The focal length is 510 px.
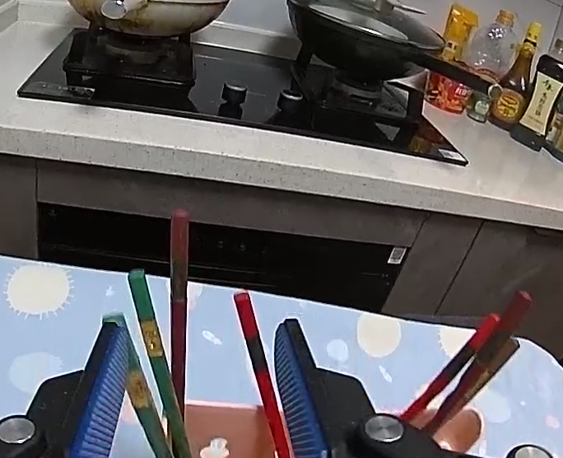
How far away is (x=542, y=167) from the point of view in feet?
3.29

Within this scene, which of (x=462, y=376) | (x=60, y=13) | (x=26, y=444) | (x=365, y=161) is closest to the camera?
(x=26, y=444)

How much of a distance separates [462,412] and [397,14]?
81.6cm

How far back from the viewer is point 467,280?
896 mm

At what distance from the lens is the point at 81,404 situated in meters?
0.09

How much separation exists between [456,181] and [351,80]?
0.989 ft

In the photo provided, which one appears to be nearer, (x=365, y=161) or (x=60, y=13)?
(x=365, y=161)

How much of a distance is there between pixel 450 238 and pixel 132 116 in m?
0.55

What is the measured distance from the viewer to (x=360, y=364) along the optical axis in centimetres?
48.6

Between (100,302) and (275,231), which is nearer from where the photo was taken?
(100,302)

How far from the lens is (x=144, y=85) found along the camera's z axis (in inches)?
30.91

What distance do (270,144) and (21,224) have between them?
38.6cm

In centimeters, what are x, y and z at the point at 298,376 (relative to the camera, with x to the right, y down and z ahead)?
(0.4, 3.1, 10.3)

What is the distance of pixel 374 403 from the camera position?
1.482 feet

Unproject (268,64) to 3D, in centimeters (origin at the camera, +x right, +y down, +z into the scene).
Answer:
(-2.2, -35.5, 106.1)

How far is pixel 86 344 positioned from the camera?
0.40 metres

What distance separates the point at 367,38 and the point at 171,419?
2.453 ft

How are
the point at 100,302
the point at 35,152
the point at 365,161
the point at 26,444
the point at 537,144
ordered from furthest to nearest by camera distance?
the point at 537,144 → the point at 365,161 → the point at 35,152 → the point at 100,302 → the point at 26,444

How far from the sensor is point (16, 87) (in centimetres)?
67.4

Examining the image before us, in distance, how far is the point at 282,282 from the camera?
819 millimetres

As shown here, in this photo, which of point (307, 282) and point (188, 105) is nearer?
point (188, 105)

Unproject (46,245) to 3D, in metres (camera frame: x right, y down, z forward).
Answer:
(-0.356, 0.029, 0.714)

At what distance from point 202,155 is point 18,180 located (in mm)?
262
